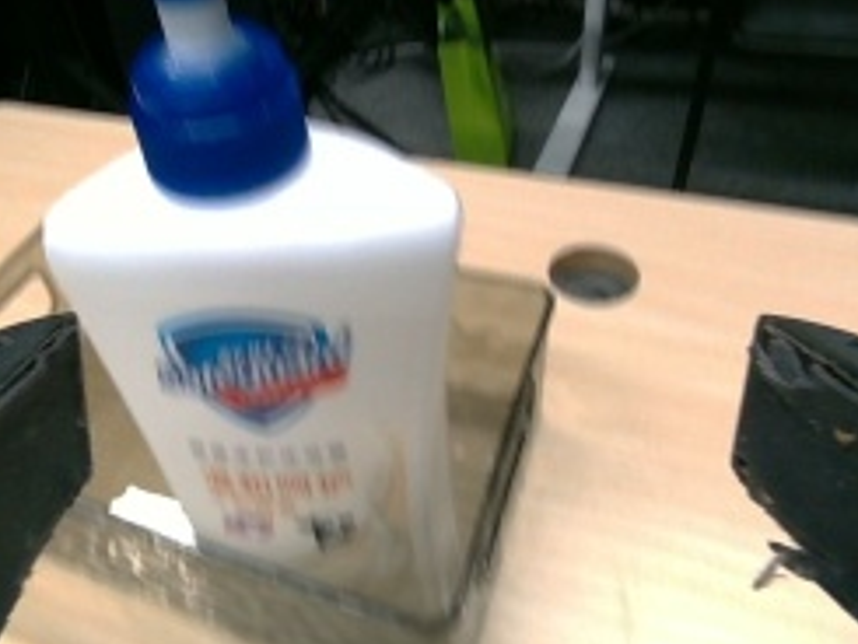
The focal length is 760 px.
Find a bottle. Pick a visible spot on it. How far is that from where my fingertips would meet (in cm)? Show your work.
Where the fingertips would meet: at (405, 344), depth ≈ 11.2 cm
Bottle: at (250, 250), depth ≈ 15.8 cm
Ahead = object depth − fingertip depth = 15.8 − 11.2 = 4.6 cm
Right of the fingertips ≈ -2.8 cm
Down from the fingertips ≈ -1.7 cm
Straight-line distance = √(ahead² + right² + down²) = √(4.6² + (-2.8)² + (-1.7)²) = 5.6 cm
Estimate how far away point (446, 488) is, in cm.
24.1
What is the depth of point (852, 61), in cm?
101.4
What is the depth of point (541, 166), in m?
1.565
